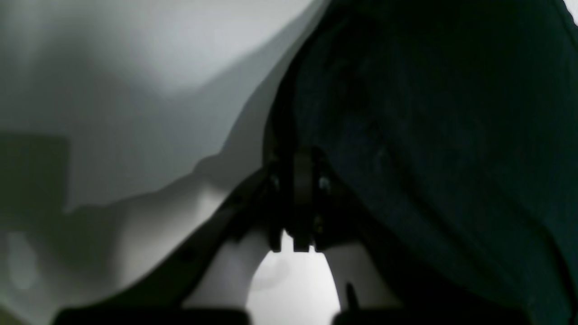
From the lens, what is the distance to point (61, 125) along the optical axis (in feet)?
0.327

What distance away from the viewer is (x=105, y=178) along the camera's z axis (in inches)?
4.14

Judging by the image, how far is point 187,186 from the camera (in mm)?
115

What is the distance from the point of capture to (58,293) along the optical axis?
0.333 ft

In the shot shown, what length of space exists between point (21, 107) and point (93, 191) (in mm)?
42

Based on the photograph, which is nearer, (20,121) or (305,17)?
(20,121)

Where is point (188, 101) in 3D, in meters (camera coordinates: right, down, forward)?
(-0.049, -0.029, 0.113)

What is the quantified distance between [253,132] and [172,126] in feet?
0.122

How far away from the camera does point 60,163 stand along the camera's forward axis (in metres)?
0.101

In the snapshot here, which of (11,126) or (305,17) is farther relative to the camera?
(305,17)

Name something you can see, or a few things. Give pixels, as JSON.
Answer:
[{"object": "black fabric", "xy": [429, 136]}]

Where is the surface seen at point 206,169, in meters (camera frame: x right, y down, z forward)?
(-0.042, 0.002, 0.118)

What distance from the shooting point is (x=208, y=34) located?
0.376 feet

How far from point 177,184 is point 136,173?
0.018m

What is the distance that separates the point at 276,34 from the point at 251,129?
5.1 cm

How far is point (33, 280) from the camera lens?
3.88 inches

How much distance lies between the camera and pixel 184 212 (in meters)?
0.115
